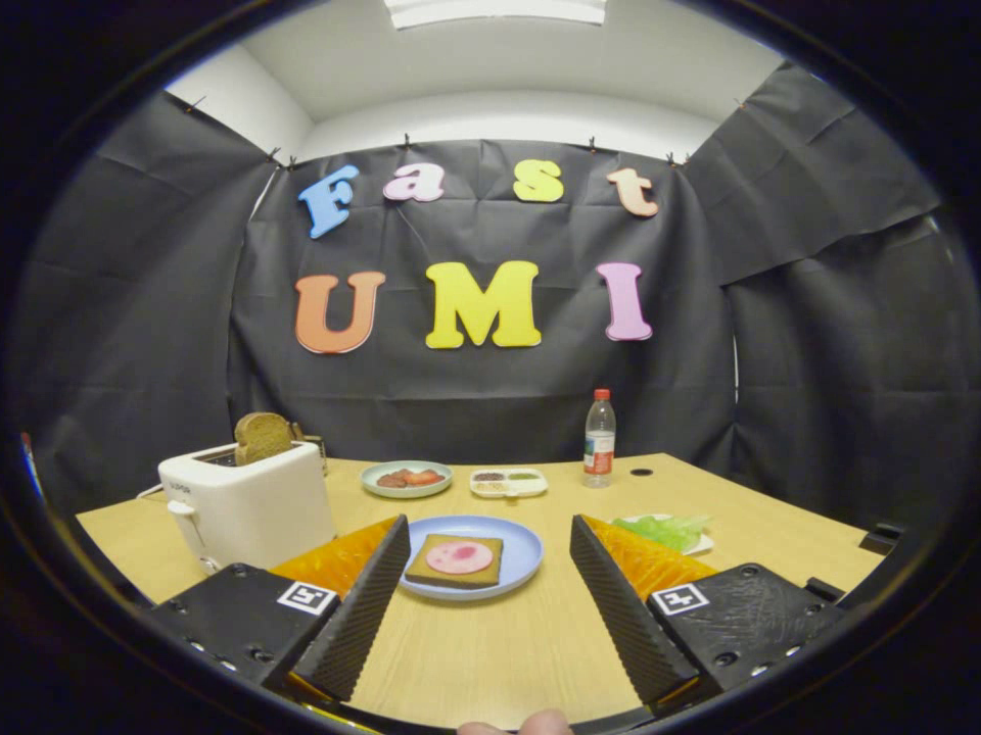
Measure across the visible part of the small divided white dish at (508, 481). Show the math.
Physical span ≈ 16.3 cm
Edges: (469, 485), (547, 482)
Span in the image = √((547 - 469)² + (485 - 482)²) = 78 px
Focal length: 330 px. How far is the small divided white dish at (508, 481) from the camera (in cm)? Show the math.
Distance = focal length × physical span / span in the image = 330 × 16.3 / 78 = 69.0 cm
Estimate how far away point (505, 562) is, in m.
0.335
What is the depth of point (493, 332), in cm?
102.0
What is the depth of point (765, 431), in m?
0.831
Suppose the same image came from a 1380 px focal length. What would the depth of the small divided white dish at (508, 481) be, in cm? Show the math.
Distance = focal length × physical span / span in the image = 1380 × 16.3 / 78 = 288.4 cm
